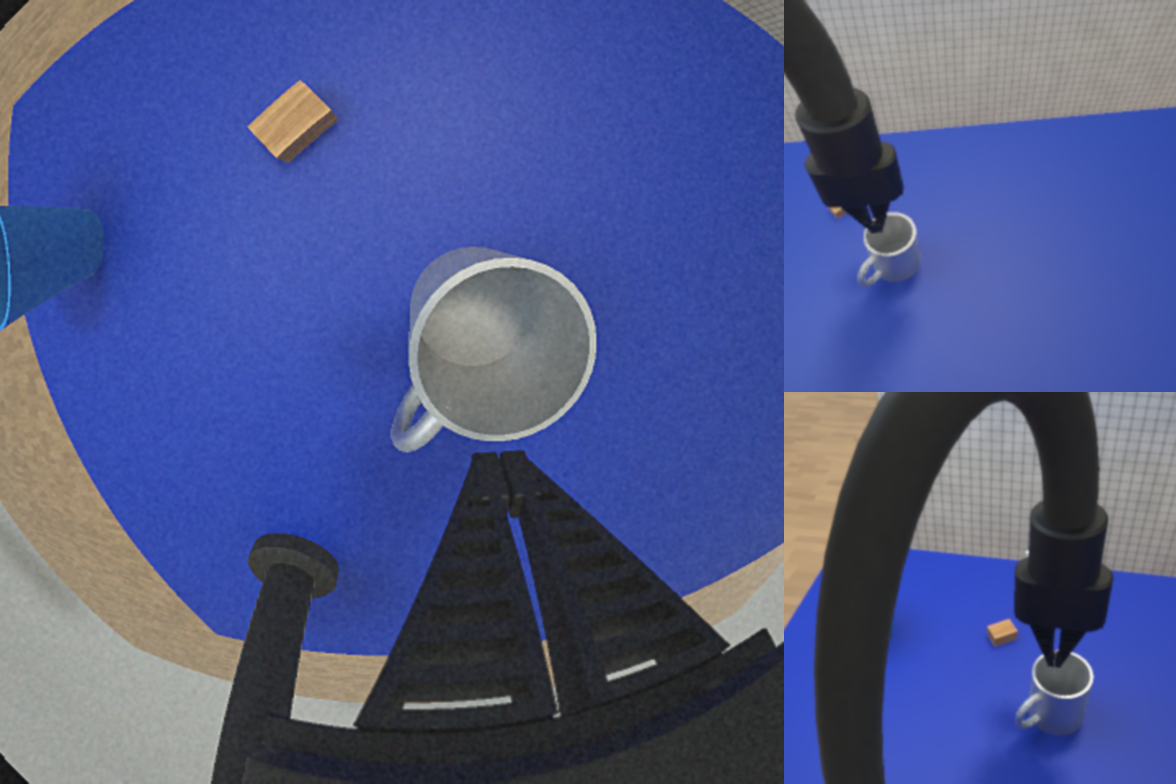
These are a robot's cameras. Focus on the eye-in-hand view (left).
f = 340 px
1. What's the camera depth reading for the cup @ <62, 266>?
about 5.5in
2. What's the depth of the mug @ <492, 348> in this frame?
about 7.7in
3. Let me check the distance from the cup @ <62, 266> to the mug @ <492, 348>.
about 11.2in
4. How far does the camera sit from the block @ <293, 121>?
about 5.1in
5. Of the spot at <104, 428> and the spot at <424, 248>, which is a longer way from the camera?
the spot at <104, 428>
6. The spot at <420, 131> or the spot at <119, 385>, which one's closer?
the spot at <420, 131>
7. Check whether the distance from the camera to the spot at <467, 74> exceeds 2in.
yes
8. The spot at <202, 114> and the spot at <141, 304>: which of them is farther from the lens?
the spot at <141, 304>
